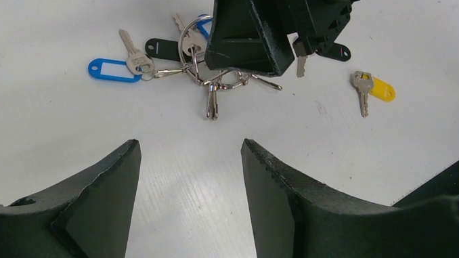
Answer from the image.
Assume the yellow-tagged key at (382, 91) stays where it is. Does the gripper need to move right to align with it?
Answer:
yes
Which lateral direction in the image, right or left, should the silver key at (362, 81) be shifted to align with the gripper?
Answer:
left
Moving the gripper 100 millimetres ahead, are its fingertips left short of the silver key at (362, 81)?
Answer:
yes
